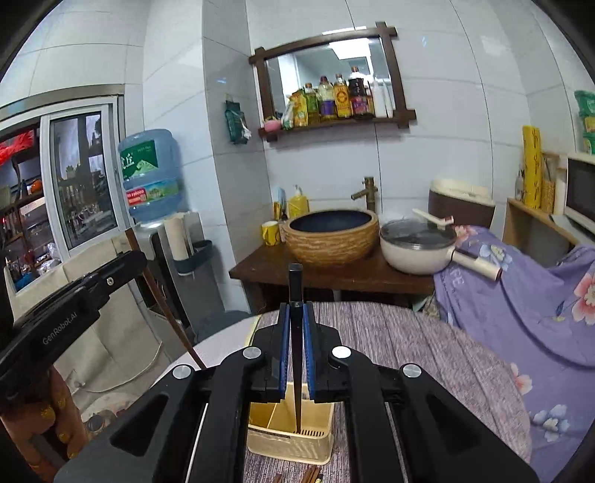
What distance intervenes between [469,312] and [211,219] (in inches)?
41.17

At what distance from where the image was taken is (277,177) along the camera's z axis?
3.903 feet

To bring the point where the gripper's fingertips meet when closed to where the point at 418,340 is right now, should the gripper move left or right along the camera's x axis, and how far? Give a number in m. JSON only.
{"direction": "right", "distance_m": 0.273}

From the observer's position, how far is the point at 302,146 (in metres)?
1.072

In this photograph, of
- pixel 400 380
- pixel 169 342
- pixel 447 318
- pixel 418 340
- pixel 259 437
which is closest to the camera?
pixel 400 380

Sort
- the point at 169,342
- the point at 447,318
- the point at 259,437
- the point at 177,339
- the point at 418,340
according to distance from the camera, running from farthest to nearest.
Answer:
the point at 169,342 → the point at 177,339 → the point at 447,318 → the point at 418,340 → the point at 259,437

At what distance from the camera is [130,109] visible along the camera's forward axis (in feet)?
2.593

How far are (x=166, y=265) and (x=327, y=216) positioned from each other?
73.7cm

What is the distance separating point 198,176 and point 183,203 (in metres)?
0.156

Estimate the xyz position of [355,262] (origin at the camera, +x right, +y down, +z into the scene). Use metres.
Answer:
(0.216, 0.046, 0.836)

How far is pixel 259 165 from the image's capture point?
3.693 ft

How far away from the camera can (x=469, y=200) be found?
26.00 inches

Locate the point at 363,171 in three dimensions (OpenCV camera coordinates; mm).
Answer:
(314, -378, 1013)

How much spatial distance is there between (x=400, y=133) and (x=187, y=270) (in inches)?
42.99

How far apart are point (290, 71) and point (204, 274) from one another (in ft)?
3.665

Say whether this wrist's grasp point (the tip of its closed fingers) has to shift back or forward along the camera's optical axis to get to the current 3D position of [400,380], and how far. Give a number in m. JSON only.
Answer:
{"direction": "back", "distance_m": 0.069}

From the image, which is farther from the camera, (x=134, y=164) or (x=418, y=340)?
(x=134, y=164)

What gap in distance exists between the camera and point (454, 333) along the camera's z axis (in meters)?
0.419

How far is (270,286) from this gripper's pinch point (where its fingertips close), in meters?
0.864

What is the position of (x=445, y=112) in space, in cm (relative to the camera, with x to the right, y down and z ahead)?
(67.5, -63.1, 73.8)

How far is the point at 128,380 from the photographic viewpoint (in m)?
0.819

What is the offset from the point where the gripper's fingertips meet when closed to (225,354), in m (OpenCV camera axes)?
(-0.171, 0.208, 0.351)

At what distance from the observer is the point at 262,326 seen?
0.560 m

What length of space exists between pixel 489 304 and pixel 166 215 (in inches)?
48.30

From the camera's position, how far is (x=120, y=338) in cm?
83.4

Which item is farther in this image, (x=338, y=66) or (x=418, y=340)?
(x=338, y=66)

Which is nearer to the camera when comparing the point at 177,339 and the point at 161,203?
the point at 161,203
